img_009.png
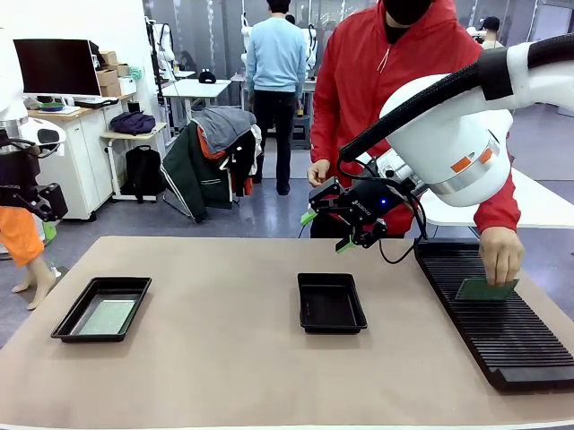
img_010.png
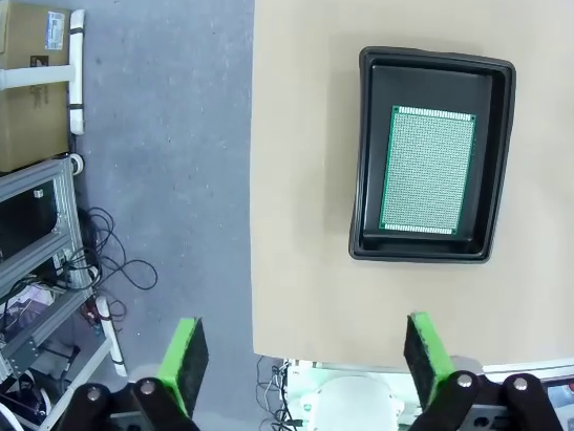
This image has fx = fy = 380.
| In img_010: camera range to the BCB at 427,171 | 33.8 centimetres |
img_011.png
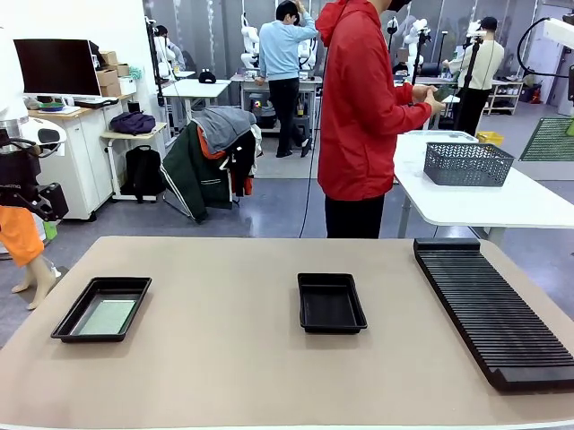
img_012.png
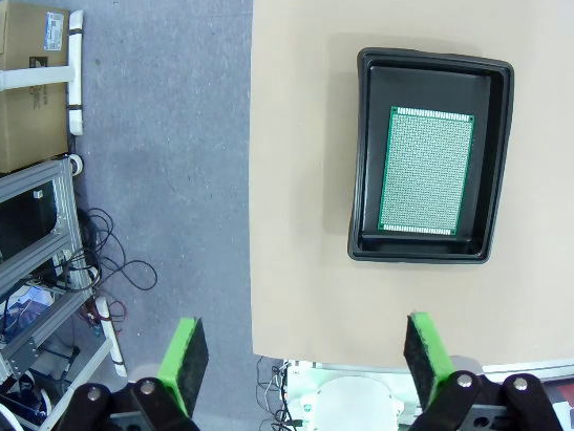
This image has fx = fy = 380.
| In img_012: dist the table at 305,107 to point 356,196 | 9.4 centimetres |
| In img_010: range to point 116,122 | 129.6 centimetres |
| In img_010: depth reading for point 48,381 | 159.6 centimetres |
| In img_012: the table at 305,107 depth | 33.6 centimetres |
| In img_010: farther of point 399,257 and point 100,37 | Point 100,37 |
